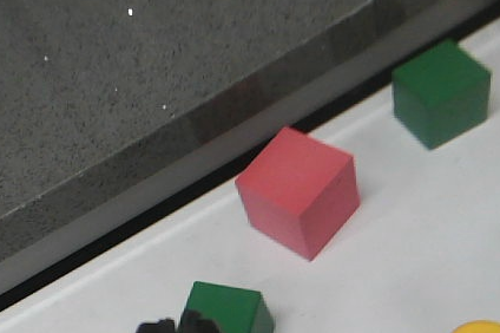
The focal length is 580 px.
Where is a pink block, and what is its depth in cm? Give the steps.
Location: (298, 189)
Opposite edges: (259, 153), (342, 225)
Size in the image = √((342 - 259)² + (225 - 153)²) = 110 px
Real size ≈ 8.2 cm
Depth = focal length · real size / size in the image = 580 · 8.2 / 110 = 43.2 cm
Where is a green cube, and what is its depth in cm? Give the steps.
Location: (440, 89)
Opposite edges: (421, 55), (464, 131)
Size in the image = √((464 - 421)² + (131 - 55)²) = 87 px
Real size ≈ 6.6 cm
Depth = focal length · real size / size in the image = 580 · 6.6 / 87 = 44.0 cm
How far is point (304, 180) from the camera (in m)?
0.399
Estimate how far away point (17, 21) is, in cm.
58.3
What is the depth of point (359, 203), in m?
0.438
